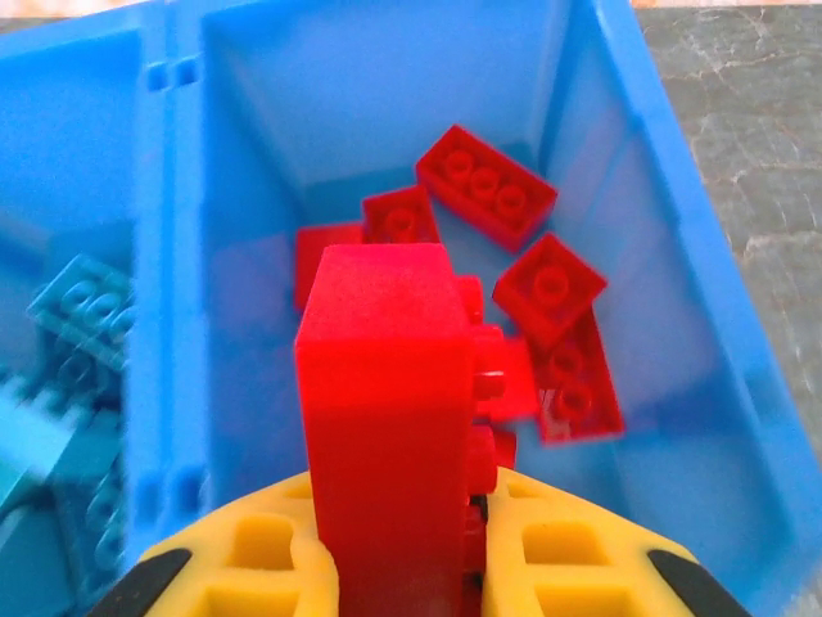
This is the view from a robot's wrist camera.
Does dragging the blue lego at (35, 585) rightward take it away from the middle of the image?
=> no
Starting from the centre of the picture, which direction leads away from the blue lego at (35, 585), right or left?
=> right
